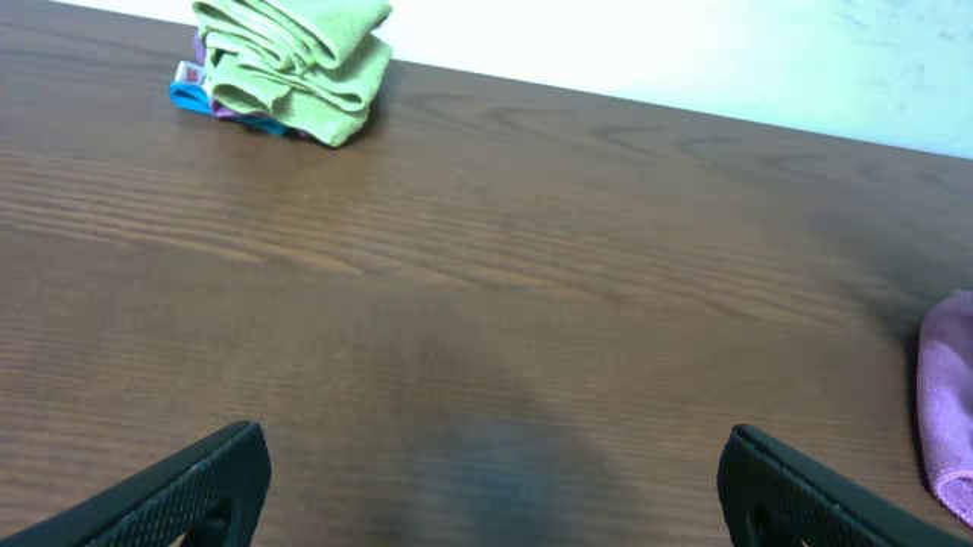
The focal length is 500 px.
1. Please estimate how far the green cloth near <298, 58> lies ahead of the gripper tips along its pointing axis.
Approximately 32.5 cm
2. How far off is the purple cloth near <944, 400> from the hand's fingertips?
Approximately 37.1 cm
3. hmm, the green cloth near <298, 58>... left of my hand or right?
Left
